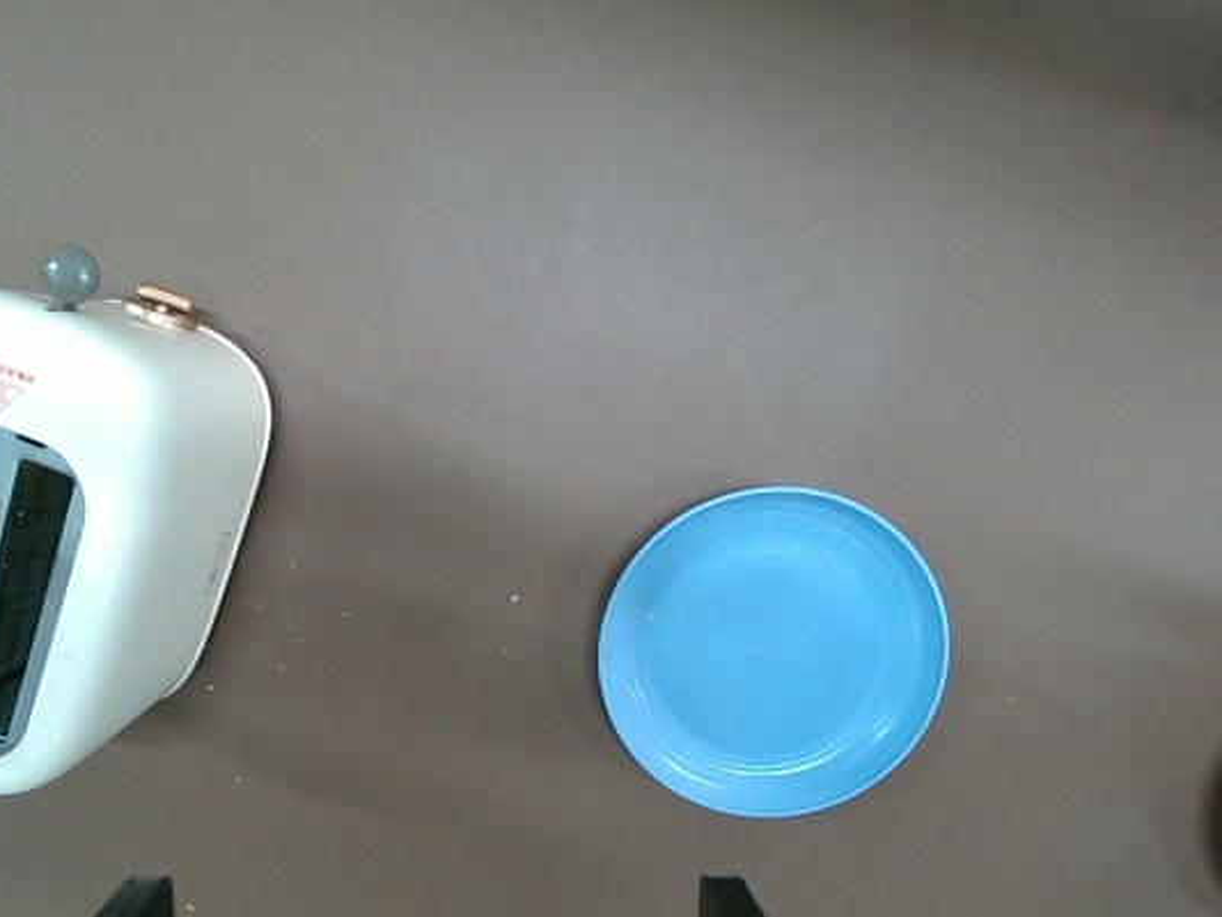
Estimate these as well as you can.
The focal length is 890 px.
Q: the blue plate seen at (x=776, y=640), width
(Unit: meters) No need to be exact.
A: Around 0.20m across.
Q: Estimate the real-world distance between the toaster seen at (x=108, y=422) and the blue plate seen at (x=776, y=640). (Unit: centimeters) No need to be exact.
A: The distance is about 38cm.
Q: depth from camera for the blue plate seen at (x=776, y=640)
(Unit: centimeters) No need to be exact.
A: Roughly 53cm from the viewpoint.
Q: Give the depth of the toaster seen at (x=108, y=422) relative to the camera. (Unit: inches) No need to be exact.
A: 14in from the camera.
